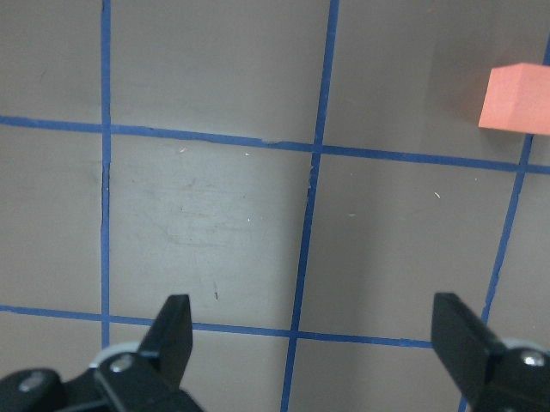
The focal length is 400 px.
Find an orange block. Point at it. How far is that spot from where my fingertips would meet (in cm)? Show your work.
Where the fingertips would meet: at (311, 302), depth ≈ 15.9 cm
Orange block: at (516, 105), depth ≈ 39.1 cm
Ahead = object depth - fingertip depth = 39.1 - 15.9 = 23.2 cm
Right of the fingertips ≈ 21.7 cm
Down from the fingertips ≈ -13.6 cm
Straight-line distance = √(ahead² + right² + down²) = √(23.2² + 21.7² + (-13.6)²) = 34.6 cm
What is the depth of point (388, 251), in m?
0.490
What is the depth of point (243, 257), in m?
0.490
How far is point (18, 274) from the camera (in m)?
0.494
